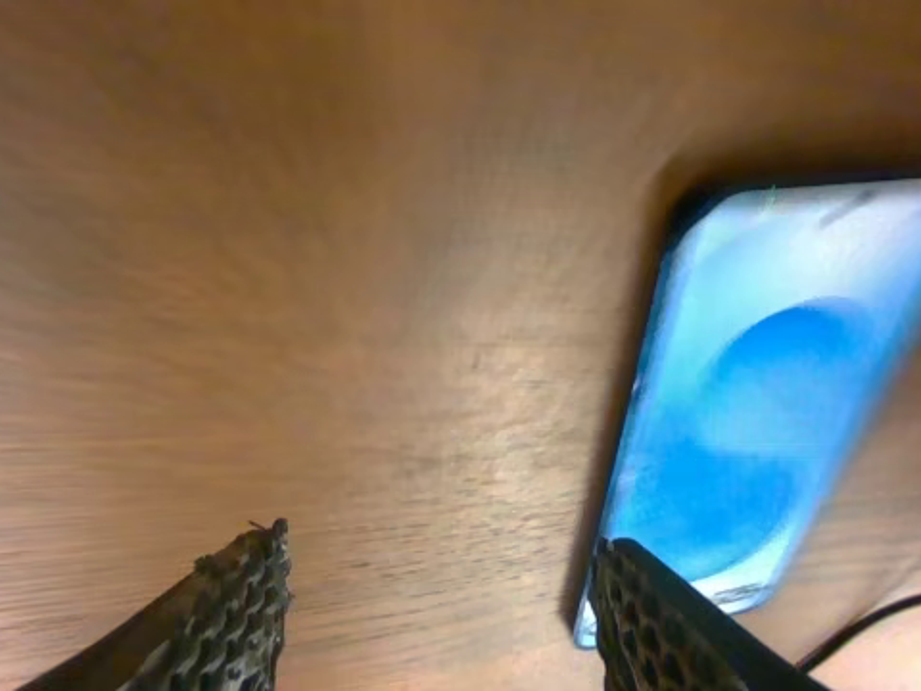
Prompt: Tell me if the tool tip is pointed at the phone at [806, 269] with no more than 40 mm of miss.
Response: no

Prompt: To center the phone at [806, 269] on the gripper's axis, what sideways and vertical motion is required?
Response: 69 mm to the right, 33 mm up

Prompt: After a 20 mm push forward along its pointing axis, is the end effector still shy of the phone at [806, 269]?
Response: yes

